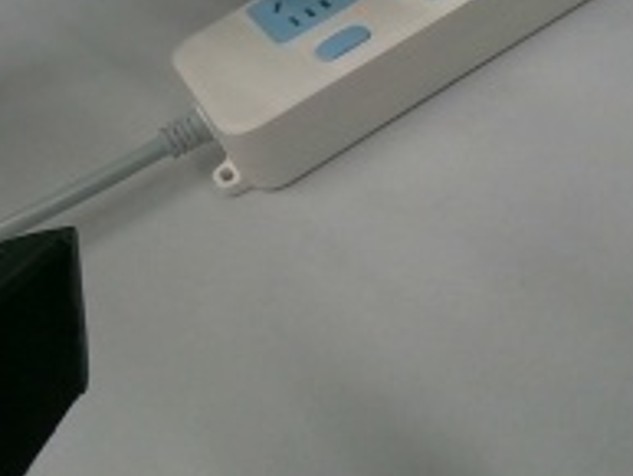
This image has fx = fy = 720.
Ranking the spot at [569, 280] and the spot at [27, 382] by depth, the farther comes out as the spot at [569, 280].
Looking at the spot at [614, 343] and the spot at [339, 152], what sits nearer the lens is the spot at [614, 343].
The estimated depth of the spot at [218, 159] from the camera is 10 inches.
